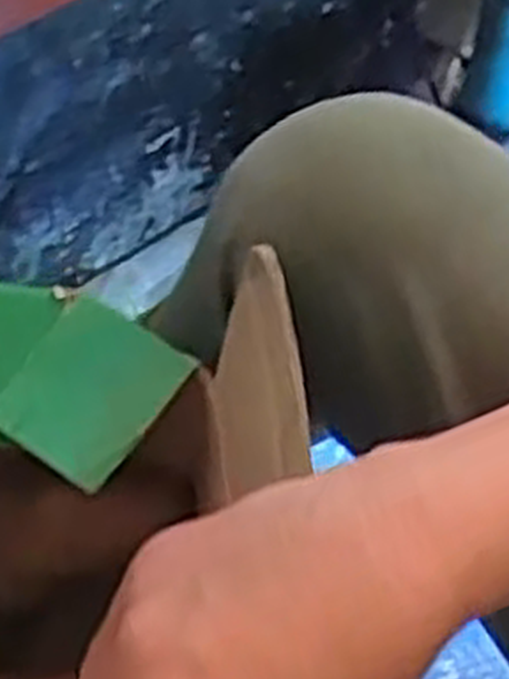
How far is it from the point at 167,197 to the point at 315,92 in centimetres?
17.6

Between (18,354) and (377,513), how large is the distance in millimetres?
233

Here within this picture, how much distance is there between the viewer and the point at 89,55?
32.26 inches

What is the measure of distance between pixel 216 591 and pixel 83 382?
8.04 inches

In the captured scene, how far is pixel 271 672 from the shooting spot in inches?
12.67

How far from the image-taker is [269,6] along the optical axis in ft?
3.056

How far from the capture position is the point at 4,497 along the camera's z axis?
0.601 m

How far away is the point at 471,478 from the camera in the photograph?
34.9 cm

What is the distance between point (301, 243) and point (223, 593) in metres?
0.161

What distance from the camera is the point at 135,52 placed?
0.851 m

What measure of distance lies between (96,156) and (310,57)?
9.03 inches

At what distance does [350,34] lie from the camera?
1.040 metres

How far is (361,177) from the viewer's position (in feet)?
1.510

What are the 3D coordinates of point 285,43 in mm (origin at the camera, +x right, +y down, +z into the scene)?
(25, -240, 980)

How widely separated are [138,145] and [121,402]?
1.470ft

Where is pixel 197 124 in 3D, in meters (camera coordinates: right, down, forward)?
(-0.046, -0.171, 0.962)

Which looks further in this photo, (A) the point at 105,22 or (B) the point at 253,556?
(A) the point at 105,22

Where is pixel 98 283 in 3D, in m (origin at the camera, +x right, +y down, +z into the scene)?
(-0.127, -0.045, 0.980)

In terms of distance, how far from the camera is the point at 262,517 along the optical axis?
360 millimetres
